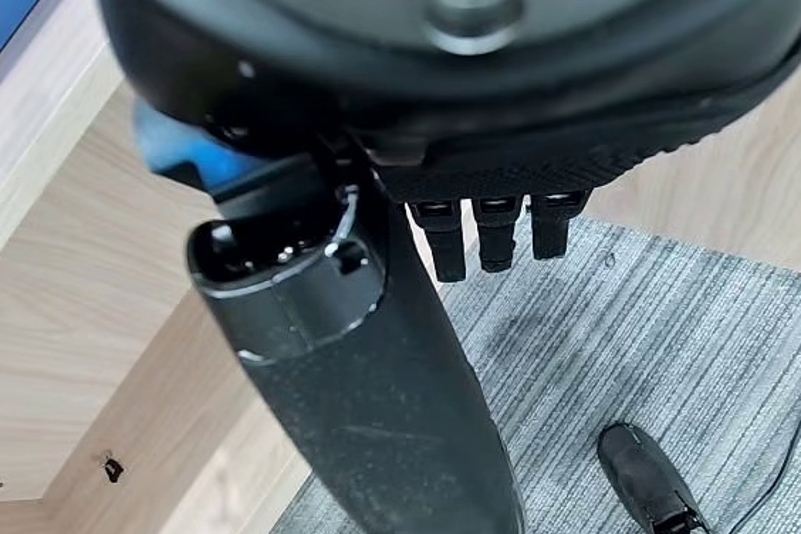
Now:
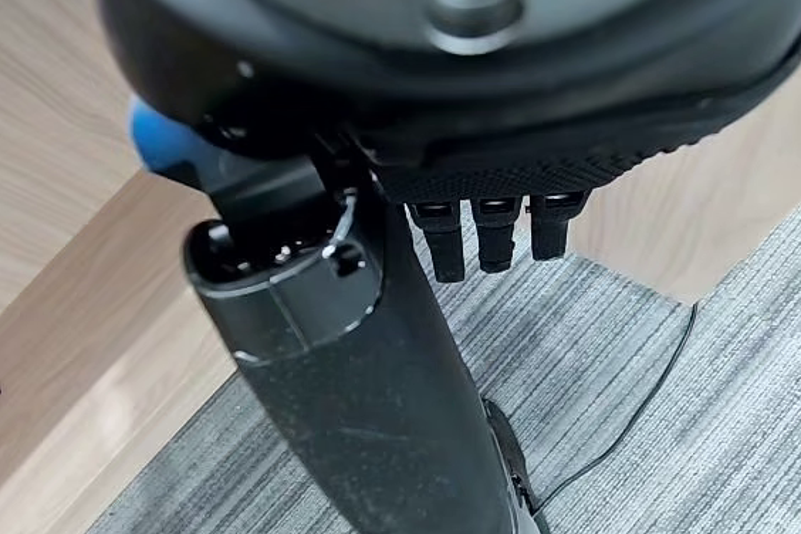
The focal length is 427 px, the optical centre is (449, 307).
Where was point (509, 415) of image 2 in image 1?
[658, 438]
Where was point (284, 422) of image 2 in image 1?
on the gripper
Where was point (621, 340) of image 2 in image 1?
[777, 338]
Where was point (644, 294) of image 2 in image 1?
[793, 283]
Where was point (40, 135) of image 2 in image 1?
[138, 211]
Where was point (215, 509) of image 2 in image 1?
out of view
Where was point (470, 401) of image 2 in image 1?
on the gripper
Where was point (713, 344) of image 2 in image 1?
out of view
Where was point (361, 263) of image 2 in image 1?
on the gripper
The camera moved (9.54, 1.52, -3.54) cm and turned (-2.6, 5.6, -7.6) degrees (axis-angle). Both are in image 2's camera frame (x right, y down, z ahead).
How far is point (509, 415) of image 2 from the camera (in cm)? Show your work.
Same point in image 1: (658, 438)
Lens distortion: small
Corrected for the turn = (658, 438) rotated by (2.6, -5.6, 7.6) degrees = (590, 435)
Disparity in x = 590 - 509 = 81 px
Pixels from centre = 590 - 449 = 141 px
Depth = (focal length × move right - pixels from centre × move ahead) / disparity = (427 × 9.54 - 141 × (-3.54)) / 81 = (4073.58 - (-499.14)) / 81 = 4572.72 / 81 = 56.5 cm
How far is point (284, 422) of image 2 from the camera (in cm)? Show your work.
Same point in image 1: it moves with the camera, so can't triangulate
Depth by eye ≈ 7.1 cm
